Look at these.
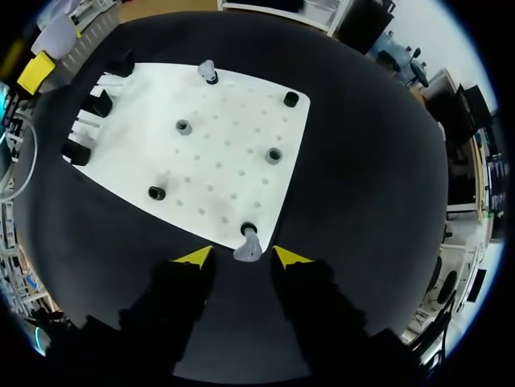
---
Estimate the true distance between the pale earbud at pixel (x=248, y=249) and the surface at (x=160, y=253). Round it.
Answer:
9 centimeters
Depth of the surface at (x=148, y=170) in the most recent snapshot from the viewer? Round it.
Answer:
13 centimeters
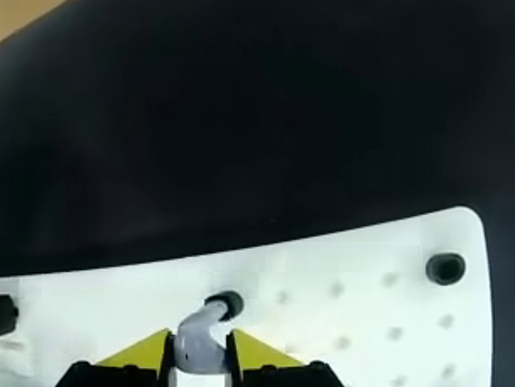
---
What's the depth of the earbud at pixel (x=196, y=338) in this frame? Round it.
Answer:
9 centimeters
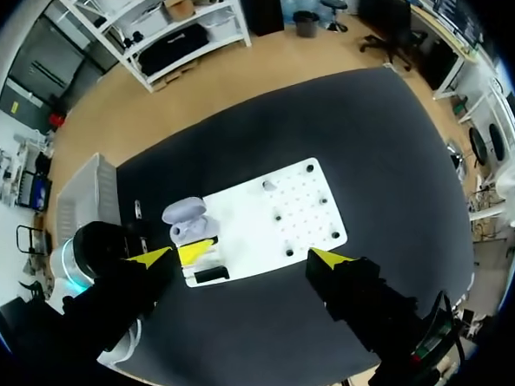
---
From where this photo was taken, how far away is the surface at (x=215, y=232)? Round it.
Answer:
18 centimeters
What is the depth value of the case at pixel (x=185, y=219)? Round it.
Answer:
17 centimeters
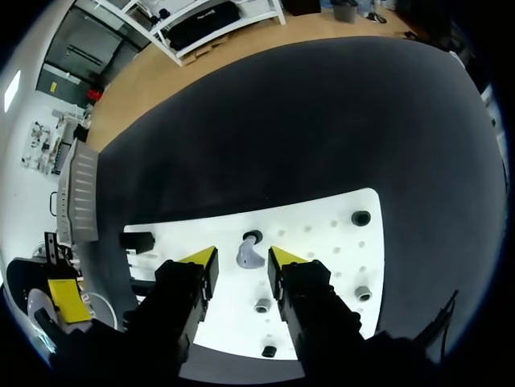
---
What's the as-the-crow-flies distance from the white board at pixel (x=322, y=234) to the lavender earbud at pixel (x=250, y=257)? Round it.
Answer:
5 centimeters
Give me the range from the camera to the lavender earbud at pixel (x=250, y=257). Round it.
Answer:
10 centimeters
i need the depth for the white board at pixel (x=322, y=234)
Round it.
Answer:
11 centimeters
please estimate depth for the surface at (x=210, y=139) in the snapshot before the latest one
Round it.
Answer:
37 centimeters
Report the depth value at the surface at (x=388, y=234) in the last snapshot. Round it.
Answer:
10 centimeters
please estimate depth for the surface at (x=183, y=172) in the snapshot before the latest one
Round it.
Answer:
36 centimeters
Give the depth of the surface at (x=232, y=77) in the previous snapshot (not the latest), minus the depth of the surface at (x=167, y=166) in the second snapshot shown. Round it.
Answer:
122 centimeters
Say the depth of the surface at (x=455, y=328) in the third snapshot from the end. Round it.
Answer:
11 centimeters
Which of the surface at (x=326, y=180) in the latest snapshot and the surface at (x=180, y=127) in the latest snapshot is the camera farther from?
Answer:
the surface at (x=180, y=127) in the latest snapshot
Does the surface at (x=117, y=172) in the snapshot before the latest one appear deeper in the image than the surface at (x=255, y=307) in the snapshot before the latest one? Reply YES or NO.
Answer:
YES
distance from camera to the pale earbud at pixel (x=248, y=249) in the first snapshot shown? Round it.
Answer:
10 centimeters
